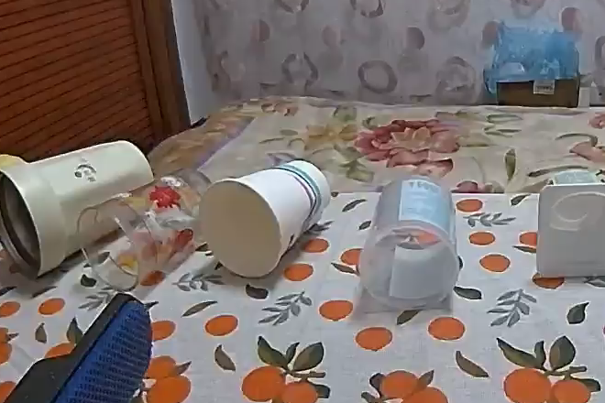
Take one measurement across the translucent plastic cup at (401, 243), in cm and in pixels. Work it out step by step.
Physical span ≈ 5.3 cm
Opposite edges: (363, 247), (455, 239)
Apparent span = √((455 - 363)² + (247 - 239)²) = 92 px
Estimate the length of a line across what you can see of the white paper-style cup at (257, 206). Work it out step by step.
Physical span ≈ 6.4 cm
Opposite edges: (226, 179), (298, 241)
Apparent span = √((298 - 226)² + (241 - 179)²) = 95 px
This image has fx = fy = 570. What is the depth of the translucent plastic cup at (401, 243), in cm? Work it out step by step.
Depth = focal length × physical span / apparent span = 570 × 5.3 / 92 = 32.8 cm
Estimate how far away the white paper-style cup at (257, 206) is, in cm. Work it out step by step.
Depth = focal length × physical span / apparent span = 570 × 6.4 / 95 = 38.4 cm
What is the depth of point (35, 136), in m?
1.03
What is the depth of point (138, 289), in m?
0.37
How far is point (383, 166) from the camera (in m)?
1.24
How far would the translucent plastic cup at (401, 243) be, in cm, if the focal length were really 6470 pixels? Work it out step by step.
Depth = focal length × physical span / apparent span = 6470 × 5.3 / 92 = 372.7 cm
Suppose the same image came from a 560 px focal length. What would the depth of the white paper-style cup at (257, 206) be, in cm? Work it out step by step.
Depth = focal length × physical span / apparent span = 560 × 6.4 / 95 = 37.7 cm
